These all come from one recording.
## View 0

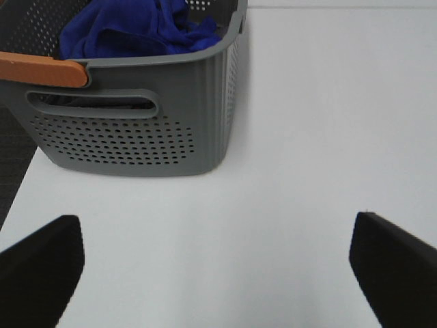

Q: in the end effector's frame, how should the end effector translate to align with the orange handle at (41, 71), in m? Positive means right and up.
(-0.137, 0.034)
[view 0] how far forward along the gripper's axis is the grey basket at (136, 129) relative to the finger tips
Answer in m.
0.228
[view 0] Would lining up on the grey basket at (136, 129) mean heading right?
Nope
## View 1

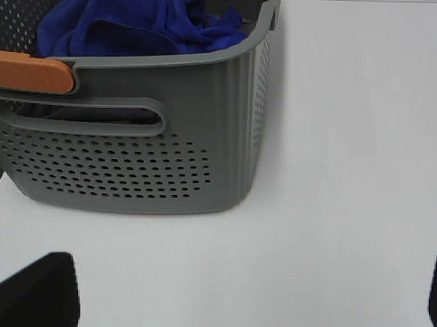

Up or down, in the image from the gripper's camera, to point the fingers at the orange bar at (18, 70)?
up
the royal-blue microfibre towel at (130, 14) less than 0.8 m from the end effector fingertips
Yep
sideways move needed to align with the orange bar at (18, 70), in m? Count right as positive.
-0.142
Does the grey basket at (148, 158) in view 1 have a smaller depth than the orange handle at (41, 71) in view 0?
Nope
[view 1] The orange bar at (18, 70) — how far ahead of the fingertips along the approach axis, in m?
0.177
